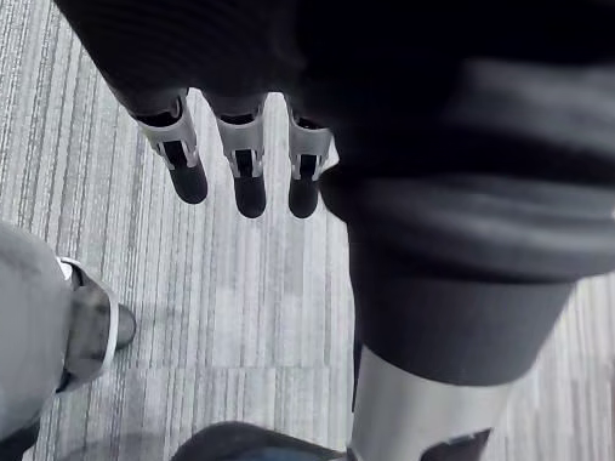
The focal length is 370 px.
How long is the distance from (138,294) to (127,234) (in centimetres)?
7.3

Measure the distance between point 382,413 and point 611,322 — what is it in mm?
1247

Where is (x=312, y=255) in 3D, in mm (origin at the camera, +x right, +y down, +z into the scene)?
(7, 39, 554)

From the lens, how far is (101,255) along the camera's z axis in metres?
0.430

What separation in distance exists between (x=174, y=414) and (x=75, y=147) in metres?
0.337

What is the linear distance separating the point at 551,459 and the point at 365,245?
983 millimetres

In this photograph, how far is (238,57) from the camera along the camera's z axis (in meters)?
0.072

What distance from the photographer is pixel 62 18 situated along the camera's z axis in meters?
0.471

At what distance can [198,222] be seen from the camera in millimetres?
490

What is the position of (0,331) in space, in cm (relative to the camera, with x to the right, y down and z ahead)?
(-14.6, 4.9, 17.5)

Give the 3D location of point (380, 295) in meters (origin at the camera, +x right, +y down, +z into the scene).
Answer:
(0.014, 0.012, 0.068)

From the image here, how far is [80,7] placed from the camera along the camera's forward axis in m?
0.070

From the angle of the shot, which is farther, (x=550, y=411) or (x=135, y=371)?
(x=550, y=411)

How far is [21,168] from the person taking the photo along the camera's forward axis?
41.7 cm

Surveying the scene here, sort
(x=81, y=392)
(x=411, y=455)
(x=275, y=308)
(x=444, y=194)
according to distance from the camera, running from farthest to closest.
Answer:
1. (x=275, y=308)
2. (x=81, y=392)
3. (x=411, y=455)
4. (x=444, y=194)

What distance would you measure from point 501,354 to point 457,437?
2.4cm

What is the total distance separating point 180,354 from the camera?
1.475 feet

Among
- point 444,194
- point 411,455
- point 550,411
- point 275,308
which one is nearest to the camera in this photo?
point 444,194

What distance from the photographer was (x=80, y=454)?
0.389 m

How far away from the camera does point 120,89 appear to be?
0.096 meters

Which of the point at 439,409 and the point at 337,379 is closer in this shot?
the point at 439,409

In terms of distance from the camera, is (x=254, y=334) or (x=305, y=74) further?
(x=254, y=334)

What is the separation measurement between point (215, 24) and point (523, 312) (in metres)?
0.073
